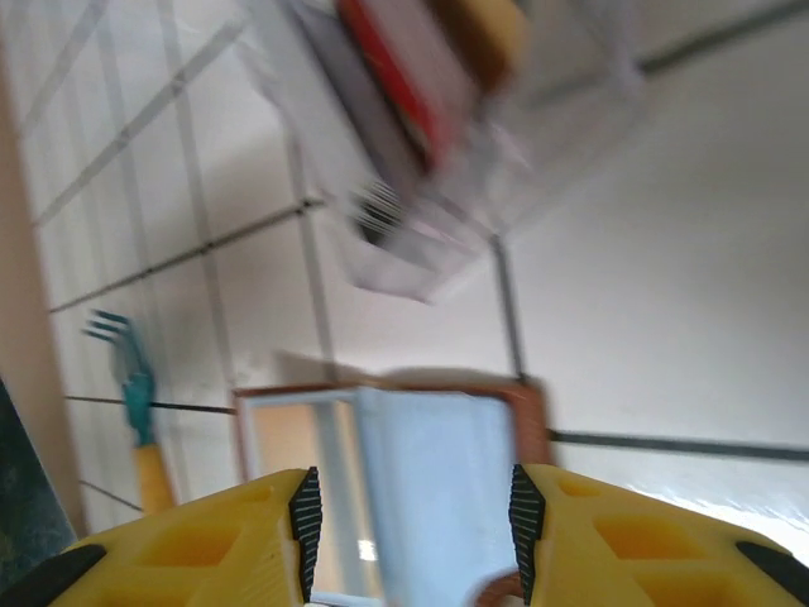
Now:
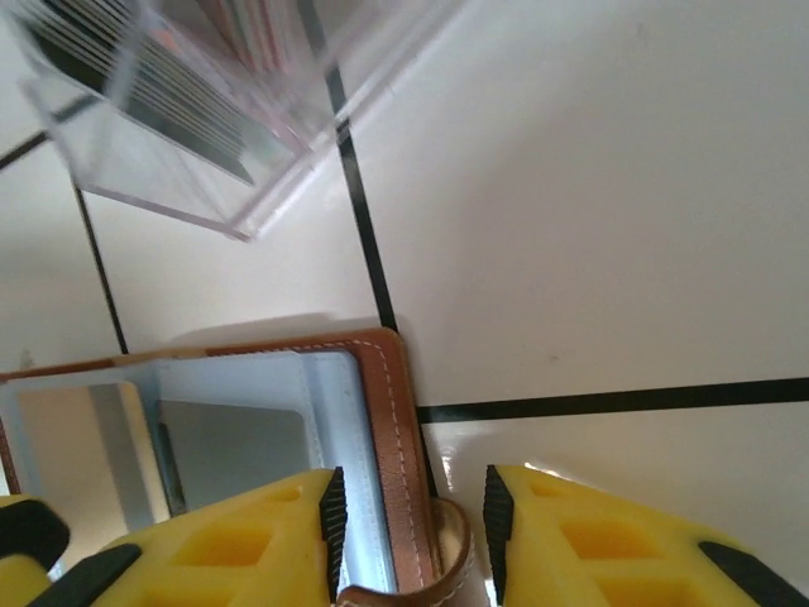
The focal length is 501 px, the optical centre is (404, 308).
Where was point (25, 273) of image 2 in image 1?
[263, 310]
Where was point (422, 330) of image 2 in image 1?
[548, 388]
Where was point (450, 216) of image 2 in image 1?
[573, 313]
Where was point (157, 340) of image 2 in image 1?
[357, 372]
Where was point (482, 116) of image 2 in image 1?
[599, 249]
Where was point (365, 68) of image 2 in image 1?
[519, 207]
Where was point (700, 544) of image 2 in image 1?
on the gripper
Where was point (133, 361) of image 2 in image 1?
[335, 382]
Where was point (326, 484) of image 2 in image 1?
on the gripper
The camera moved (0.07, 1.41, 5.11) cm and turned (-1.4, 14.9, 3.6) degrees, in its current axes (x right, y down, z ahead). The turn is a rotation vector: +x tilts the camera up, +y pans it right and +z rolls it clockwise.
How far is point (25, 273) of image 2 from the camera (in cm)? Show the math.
Match in image 1: (263, 310)
Lens distortion: small
Corrected for the turn = (263, 310) rotated by (1.4, -14.9, -3.6) degrees = (108, 312)
Parallax in x = 108 - 25 = 83 px
Pixels from centre = 108 - 404 = -296 px
Depth = (focal length × move right - pixels from centre × move ahead) / parallax = (501 × 0.07 - (-296) × 5.11) / 83 = (35.07 - (-1512.56)) / 83 = 1547.63 / 83 = 18.6 cm
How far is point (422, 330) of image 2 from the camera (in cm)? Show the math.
Match in image 1: (548, 388)
Lens distortion: small
Corrected for the turn = (548, 388) rotated by (1.4, -14.9, -3.6) degrees = (418, 368)
Parallax in y = 368 - 330 = 38 px
Pixels from centre = 368 - 308 = 60 px
Depth = (focal length × move down - pixels from centre × move ahead) / parallax = (501 × 1.41 - 60 × 5.11) / 38 = (706.41 - 306.6) / 38 = 399.81 / 38 = 10.5 cm
